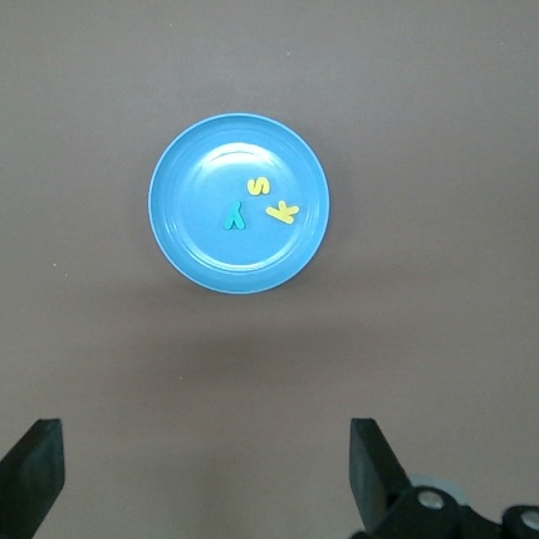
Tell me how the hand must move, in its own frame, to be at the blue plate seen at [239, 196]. 1.0 cm to the right, 8.3 cm up, 39.2 cm forward.
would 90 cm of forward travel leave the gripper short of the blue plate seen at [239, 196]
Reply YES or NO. NO
